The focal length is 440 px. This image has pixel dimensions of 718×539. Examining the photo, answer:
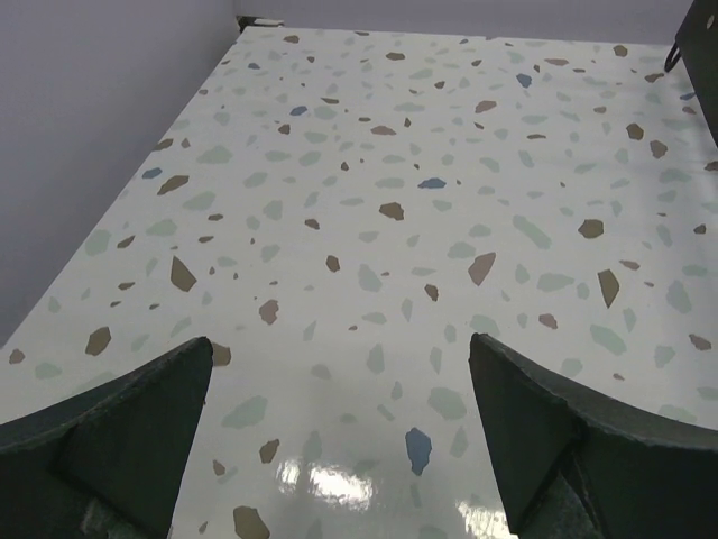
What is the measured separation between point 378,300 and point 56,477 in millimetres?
200

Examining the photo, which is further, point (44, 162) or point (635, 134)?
point (635, 134)

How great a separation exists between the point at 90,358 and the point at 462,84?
353mm

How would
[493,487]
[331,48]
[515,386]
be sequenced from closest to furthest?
[515,386]
[493,487]
[331,48]

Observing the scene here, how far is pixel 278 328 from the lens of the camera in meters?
0.257

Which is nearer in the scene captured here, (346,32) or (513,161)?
(513,161)

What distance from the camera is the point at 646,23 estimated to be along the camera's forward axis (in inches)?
15.69

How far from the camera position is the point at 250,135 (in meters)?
0.365

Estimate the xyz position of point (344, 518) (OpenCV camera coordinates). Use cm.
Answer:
(-1.0, 11.1, 19.7)

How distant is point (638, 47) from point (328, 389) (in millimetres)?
418

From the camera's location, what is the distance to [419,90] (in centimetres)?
38.4

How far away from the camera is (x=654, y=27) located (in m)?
0.398

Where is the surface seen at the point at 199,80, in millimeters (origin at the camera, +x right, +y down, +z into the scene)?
(-174, -201, 453)

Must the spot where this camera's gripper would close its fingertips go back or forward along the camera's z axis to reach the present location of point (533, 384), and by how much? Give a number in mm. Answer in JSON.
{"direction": "back", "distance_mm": 49}

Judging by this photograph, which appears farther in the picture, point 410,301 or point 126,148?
point 126,148

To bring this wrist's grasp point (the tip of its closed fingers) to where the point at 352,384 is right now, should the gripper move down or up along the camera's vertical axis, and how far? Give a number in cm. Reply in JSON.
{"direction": "down", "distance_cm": 3.5}

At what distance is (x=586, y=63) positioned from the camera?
1.283 ft

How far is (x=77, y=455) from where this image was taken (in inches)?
3.06

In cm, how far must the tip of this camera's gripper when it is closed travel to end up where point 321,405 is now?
9.3

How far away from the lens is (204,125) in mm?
378

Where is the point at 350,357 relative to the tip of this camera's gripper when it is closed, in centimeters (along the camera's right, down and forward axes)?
(0.0, 2.2, 9.5)

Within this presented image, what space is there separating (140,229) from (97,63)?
13.8cm

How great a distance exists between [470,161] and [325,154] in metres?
0.111

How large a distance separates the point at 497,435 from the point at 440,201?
0.680 feet

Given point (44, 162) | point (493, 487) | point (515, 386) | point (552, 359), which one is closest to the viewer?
point (515, 386)

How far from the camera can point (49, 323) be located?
0.888 ft

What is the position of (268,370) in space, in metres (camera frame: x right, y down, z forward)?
(-0.054, 0.054, 0.242)
